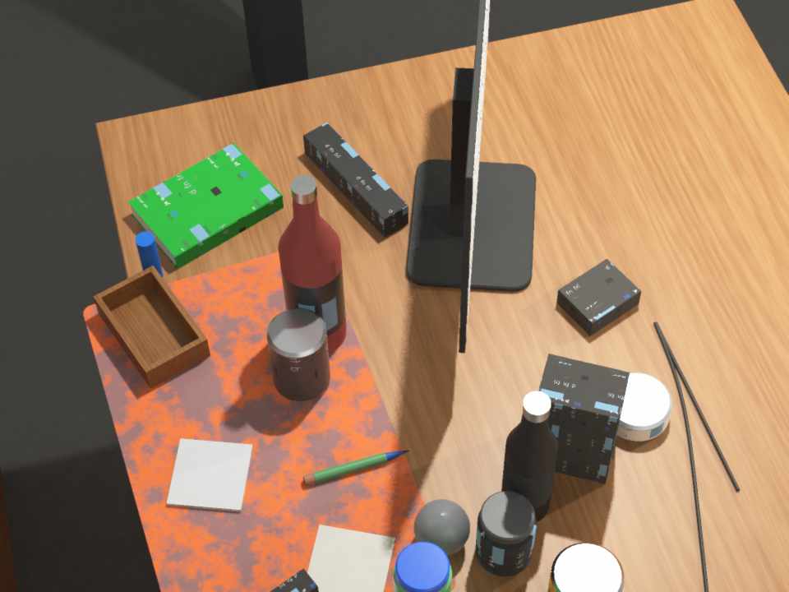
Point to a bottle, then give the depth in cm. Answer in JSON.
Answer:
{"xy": [532, 455], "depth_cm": 169.2}

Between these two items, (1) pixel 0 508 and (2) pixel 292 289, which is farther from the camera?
(1) pixel 0 508

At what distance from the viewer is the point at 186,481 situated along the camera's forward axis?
6.066 feet

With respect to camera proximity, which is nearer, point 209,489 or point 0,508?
point 209,489

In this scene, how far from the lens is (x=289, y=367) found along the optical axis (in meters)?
1.851

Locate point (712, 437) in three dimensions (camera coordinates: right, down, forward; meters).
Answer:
(0.397, 0.177, 1.877)

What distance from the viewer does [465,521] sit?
5.773 ft

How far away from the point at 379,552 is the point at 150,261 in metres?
0.508

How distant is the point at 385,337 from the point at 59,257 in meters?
1.369

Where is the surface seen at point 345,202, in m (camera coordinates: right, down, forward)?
(-0.069, -0.131, 2.110)

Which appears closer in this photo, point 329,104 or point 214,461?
point 214,461

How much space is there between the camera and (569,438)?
1.784m

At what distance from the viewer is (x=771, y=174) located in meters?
2.129

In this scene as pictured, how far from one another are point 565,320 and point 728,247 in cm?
26.0

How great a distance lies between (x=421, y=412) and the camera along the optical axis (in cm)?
191.0

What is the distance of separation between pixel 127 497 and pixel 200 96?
40.17 inches

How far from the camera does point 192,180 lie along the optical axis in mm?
2101

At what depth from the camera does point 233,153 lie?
2129 millimetres
